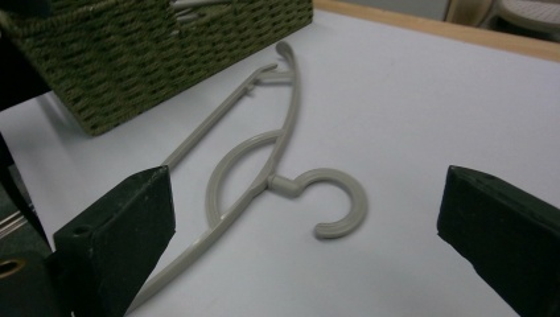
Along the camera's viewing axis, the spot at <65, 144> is 32.6 centimeters out.
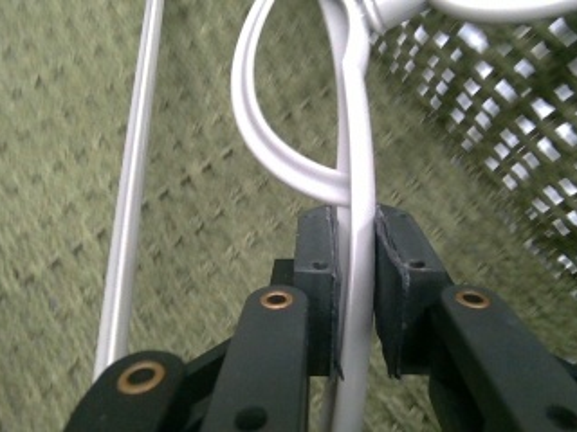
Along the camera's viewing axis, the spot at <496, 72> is 14.9 centimeters out.
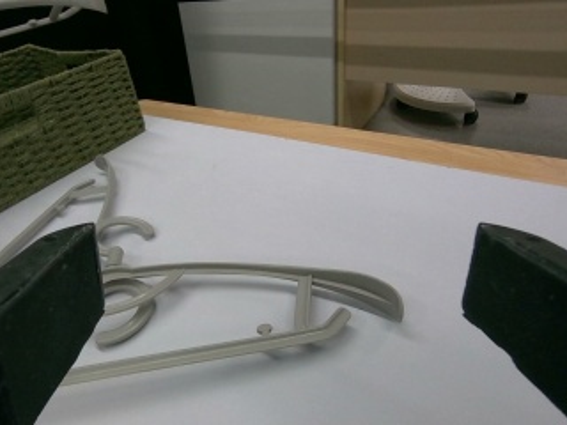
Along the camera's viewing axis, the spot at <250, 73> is 162.9 centimeters out.
